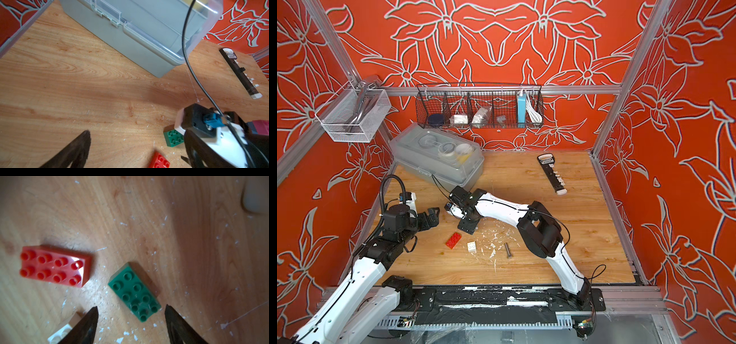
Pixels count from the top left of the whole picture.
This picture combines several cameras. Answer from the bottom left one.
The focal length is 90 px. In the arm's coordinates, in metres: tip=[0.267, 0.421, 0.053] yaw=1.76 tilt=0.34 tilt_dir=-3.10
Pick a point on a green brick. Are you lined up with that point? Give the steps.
Green brick: pixel (133, 292)
Going straight down, the gripper lands at: (131, 304)
Gap right in the picture ≈ 0.002 m
Gap up in the picture ≈ 0.013 m
Picture right, in the arm's axes = (cos(yaw), sin(yaw)) = (cos(1.76), sin(1.76)) = (-0.188, 0.982)
Picture up, in the arm's axes = (-sin(yaw), cos(yaw)) = (-0.982, -0.188)
Move = gap right × picture right + gap up × picture up = 0.002 × (-0.188, 0.982) + 0.013 × (-0.982, -0.188) = (-0.013, 0.000) m
Goal = tip + move = (0.267, 0.421) + (-0.013, 0.000) = (0.254, 0.421) m
Distance to move = √((-0.013)² + 0.000²) = 0.013 m
Lined up (within 0.02 m)? 0.013 < 0.02, so yes
